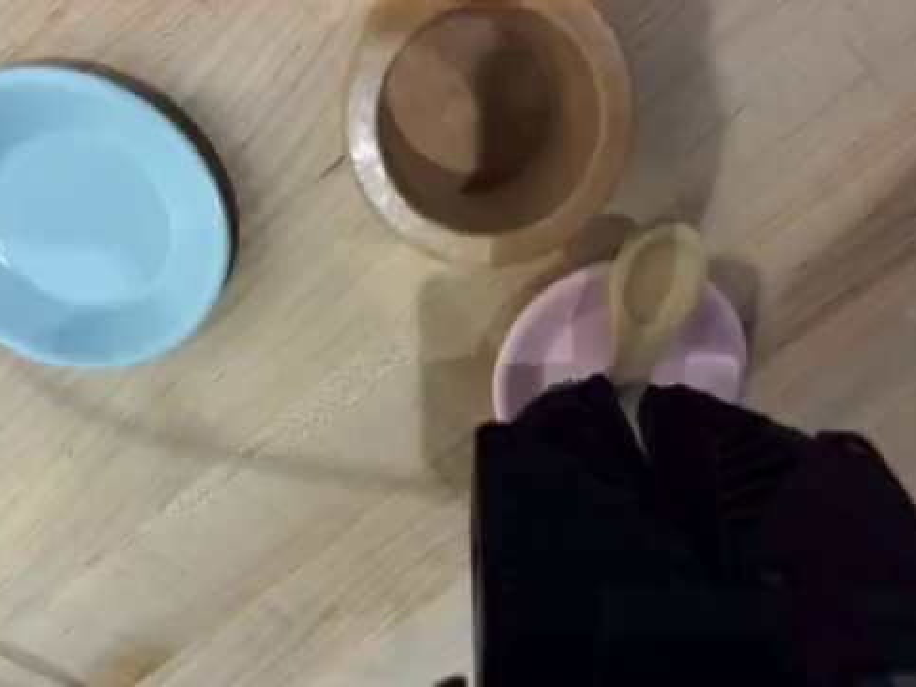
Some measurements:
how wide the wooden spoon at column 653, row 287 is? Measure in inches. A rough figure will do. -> Maybe 1 in.
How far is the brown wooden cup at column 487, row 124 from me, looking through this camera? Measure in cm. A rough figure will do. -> 19 cm, roughly.
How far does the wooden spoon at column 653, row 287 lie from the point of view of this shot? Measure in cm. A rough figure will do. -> Estimated at 21 cm.
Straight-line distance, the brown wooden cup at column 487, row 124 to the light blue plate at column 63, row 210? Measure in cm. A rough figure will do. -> Straight line: 12 cm.
